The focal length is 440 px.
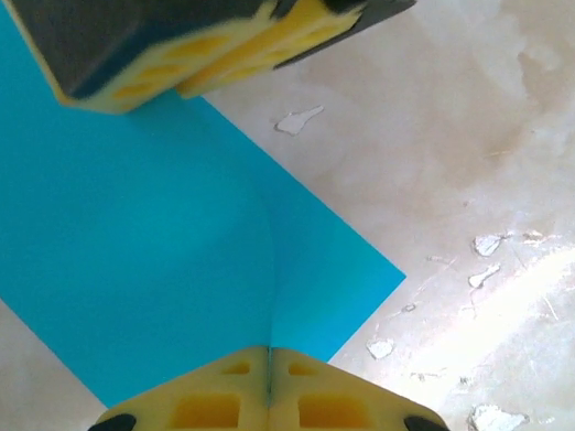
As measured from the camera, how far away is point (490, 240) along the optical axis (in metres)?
0.14

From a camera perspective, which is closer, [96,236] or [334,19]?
[334,19]

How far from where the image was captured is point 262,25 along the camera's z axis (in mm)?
63

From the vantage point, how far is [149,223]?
0.14 meters

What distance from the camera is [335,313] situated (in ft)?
0.46

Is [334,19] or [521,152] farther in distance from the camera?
[521,152]

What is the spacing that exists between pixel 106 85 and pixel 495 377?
0.14 m

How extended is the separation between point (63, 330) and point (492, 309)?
0.467 feet

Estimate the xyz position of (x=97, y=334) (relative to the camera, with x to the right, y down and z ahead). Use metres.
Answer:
(-0.065, 0.040, 0.144)

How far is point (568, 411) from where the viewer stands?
0.14m

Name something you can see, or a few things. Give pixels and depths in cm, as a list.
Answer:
- paper [142, 254]: 14.3 cm

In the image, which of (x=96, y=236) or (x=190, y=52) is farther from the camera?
(x=96, y=236)

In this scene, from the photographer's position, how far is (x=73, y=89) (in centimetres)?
6.7

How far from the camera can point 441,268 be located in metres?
0.14

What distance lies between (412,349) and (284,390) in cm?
8.1

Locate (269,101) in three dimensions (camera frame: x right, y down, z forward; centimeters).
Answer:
(-0.6, -3.7, 14.2)

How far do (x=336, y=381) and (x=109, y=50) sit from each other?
0.06m

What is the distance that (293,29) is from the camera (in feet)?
0.24
